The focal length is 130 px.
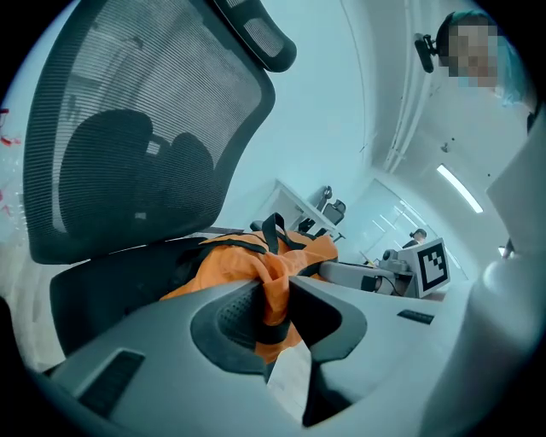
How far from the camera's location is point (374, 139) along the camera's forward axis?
193.0cm

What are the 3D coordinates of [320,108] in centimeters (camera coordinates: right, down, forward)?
(39.5, -90.9, 87.7)

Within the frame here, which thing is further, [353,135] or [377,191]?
[377,191]

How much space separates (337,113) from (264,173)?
97.6 centimetres

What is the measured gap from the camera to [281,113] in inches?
29.32

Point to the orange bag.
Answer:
(248, 260)

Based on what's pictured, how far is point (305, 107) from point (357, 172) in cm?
224.0

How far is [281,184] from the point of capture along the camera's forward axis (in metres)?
1.165

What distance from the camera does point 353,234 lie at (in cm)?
301.8

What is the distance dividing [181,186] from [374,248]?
3765mm

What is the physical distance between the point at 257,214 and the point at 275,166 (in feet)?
1.820

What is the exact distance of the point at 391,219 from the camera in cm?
255.0

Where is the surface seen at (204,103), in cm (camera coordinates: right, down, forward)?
(-15.0, -24.2, 20.6)

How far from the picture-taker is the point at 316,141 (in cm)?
114.4

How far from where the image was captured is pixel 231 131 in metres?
0.321

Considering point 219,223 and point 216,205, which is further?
point 219,223

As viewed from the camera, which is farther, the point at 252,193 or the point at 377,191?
the point at 377,191

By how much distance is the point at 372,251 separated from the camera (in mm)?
2715
